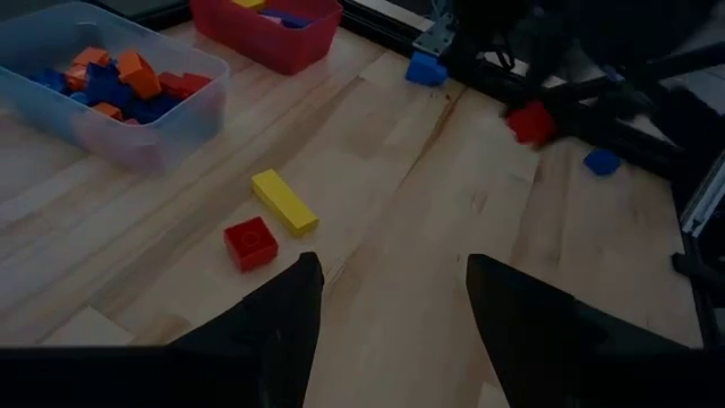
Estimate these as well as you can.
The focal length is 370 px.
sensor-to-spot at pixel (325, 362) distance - 26 cm
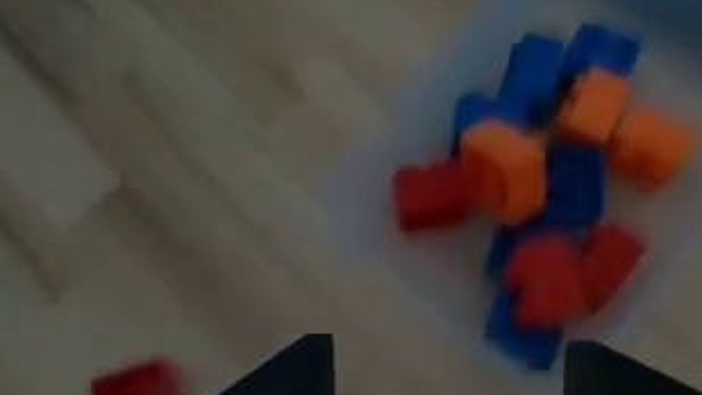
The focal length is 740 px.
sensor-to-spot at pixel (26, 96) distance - 40 cm
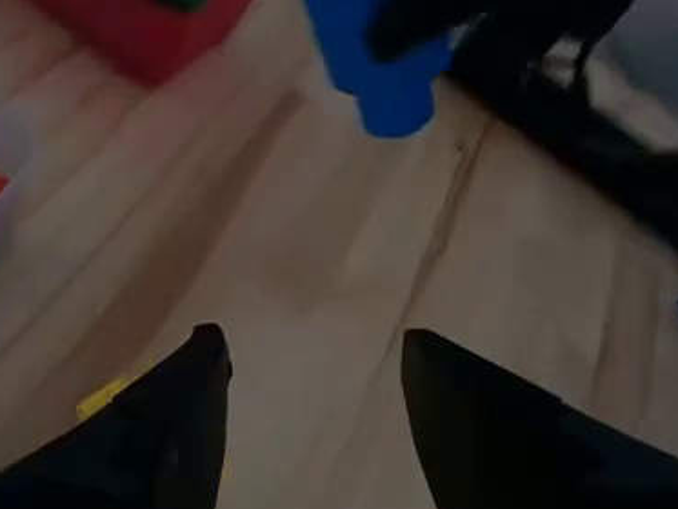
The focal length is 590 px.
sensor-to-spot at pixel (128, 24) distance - 33 cm
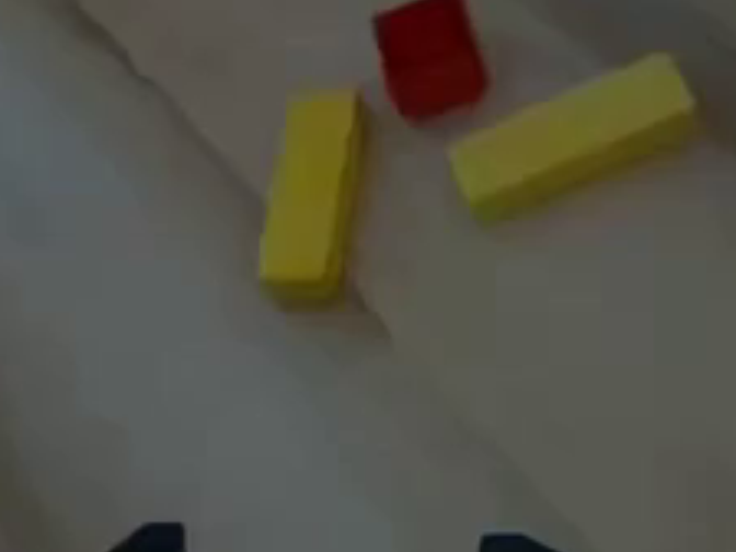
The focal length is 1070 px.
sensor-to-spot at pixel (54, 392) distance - 37 cm
